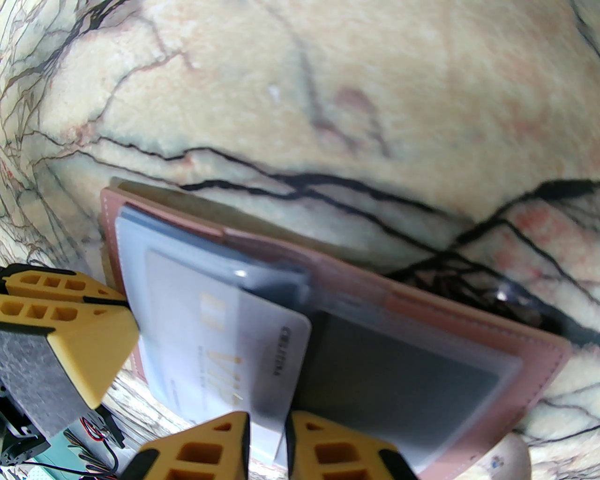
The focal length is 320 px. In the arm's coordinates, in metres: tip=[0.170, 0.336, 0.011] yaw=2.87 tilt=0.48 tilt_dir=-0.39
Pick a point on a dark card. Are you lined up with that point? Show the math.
Dark card: at (402, 378)
Going straight down, the gripper lands at: (278, 398)
Offset right in the picture ≈ 0.035 m
Offset up in the picture ≈ 0.021 m
Picture right, in the arm's axes = (cos(yaw), sin(yaw)) = (cos(2.87), sin(2.87)) = (-0.963, 0.268)
Picture up, in the arm's axes = (-sin(yaw), cos(yaw)) = (-0.268, -0.963)
Move = offset right × picture right + offset up × picture up = 0.035 × (-0.963, 0.268) + 0.021 × (-0.268, -0.963) = (-0.039, -0.011) m
New position = tip + move = (0.170, 0.336) + (-0.039, -0.011) = (0.131, 0.325) m
Distance to move = √((-0.039)² + (-0.011)²) = 0.041 m
Lined up (within 0.02 m)? 0.041 ≥ 0.02, so no
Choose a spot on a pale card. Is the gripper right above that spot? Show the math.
Pale card: at (211, 336)
Going straight down, the gripper lands at: (278, 398)
Offset right in the picture ≈ -0.023 m
Offset up in the picture ≈ 0.018 m
Picture right, in the arm's axes = (cos(yaw), sin(yaw)) = (cos(2.87), sin(2.87)) = (-0.963, 0.268)
Picture up, in the arm's axes = (-sin(yaw), cos(yaw)) = (-0.268, -0.963)
Move = offset right × picture right + offset up × picture up = -0.023 × (-0.963, 0.268) + 0.018 × (-0.268, -0.963) = (0.017, -0.023) m
New position = tip + move = (0.170, 0.336) + (0.017, -0.023) = (0.187, 0.313) m
Distance to move = √(0.017² + (-0.023)²) = 0.029 m
Lined up (within 0.02 m)? 0.029 ≥ 0.02, so no
